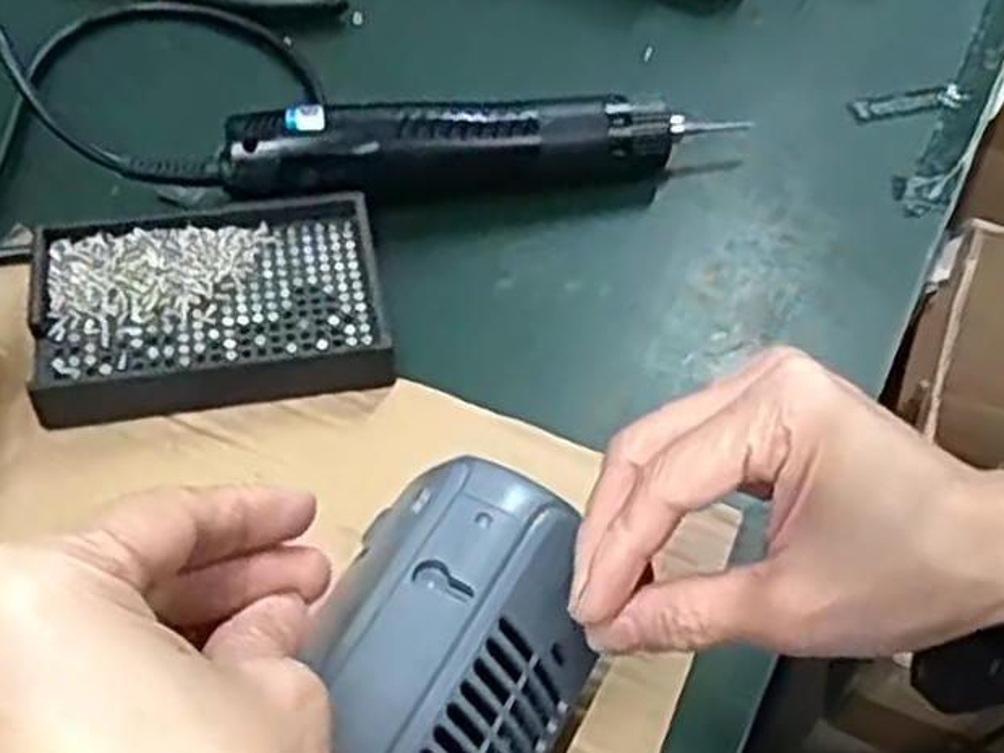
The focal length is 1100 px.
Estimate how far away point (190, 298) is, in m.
0.43
